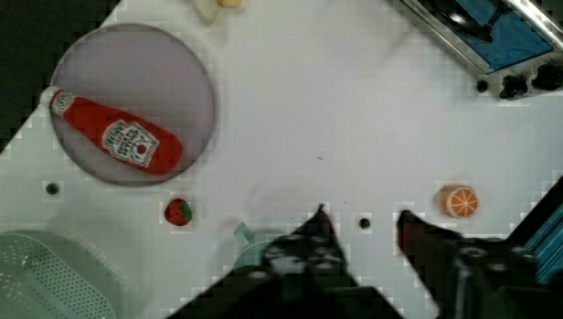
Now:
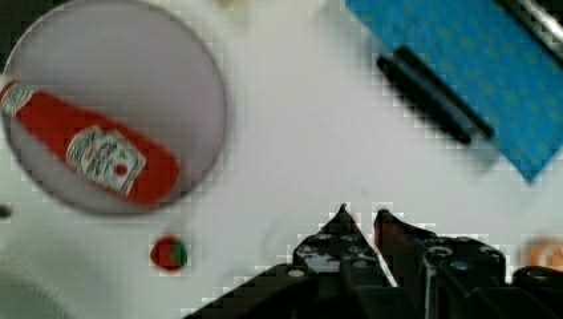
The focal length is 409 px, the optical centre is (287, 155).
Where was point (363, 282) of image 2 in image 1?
on the gripper
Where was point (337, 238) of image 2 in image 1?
on the gripper
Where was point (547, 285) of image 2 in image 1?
on the gripper
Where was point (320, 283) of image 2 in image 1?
on the gripper
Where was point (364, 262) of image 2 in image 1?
on the gripper
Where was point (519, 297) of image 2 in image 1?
on the gripper
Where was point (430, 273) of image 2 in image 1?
on the gripper
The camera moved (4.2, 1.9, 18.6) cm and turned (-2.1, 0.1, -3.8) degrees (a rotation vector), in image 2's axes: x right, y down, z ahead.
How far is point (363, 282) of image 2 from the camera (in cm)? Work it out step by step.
Match in image 1: it moves with the camera, so can't triangulate
Depth by eye ≈ 9.9 cm
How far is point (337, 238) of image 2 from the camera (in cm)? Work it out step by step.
Match in image 1: it moves with the camera, so can't triangulate
Depth by eye ≈ 13.5 cm
